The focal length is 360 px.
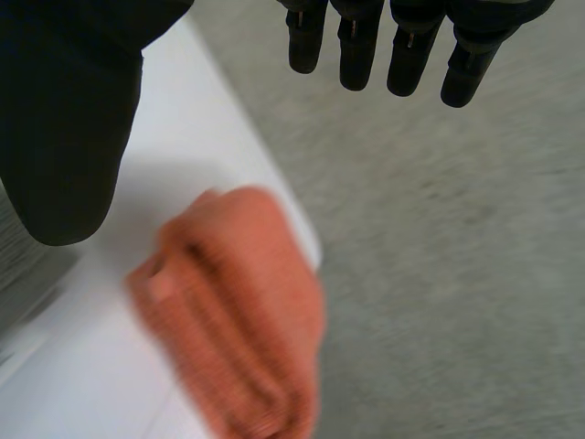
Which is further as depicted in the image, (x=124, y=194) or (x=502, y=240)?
(x=502, y=240)

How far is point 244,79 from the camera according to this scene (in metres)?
0.565

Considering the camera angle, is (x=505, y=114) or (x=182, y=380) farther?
(x=505, y=114)

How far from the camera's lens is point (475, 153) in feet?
1.782

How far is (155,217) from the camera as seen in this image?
0.297m

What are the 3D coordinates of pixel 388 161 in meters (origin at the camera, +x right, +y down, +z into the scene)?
(0.157, -0.088, 0.574)

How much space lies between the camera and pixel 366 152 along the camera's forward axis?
575 millimetres

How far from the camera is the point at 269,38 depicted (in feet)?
1.751

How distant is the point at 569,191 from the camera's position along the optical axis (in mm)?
539

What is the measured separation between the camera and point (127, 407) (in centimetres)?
21.1

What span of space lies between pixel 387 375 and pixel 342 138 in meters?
0.511

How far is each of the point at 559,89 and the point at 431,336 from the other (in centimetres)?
46.5

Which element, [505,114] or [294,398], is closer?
[294,398]

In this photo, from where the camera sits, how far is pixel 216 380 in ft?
0.787

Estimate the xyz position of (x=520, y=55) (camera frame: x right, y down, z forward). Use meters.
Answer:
(0.312, -0.217, 0.481)

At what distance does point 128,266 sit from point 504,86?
529mm

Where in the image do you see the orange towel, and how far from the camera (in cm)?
(237, 312), 24.1 cm

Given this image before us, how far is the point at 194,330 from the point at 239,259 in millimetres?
54
